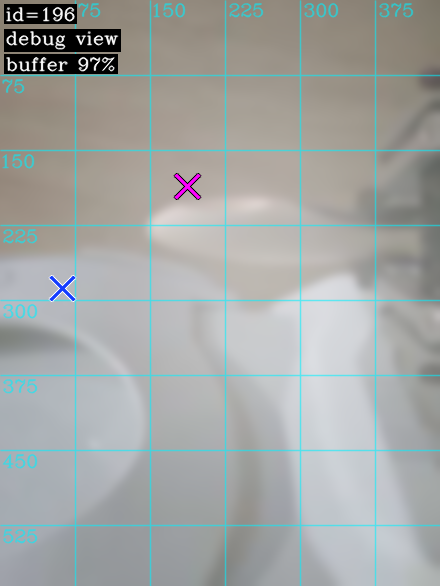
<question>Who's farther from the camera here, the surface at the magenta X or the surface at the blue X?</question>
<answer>The surface at the magenta X.</answer>
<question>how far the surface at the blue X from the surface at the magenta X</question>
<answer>Approximately 36.0 cm.</answer>
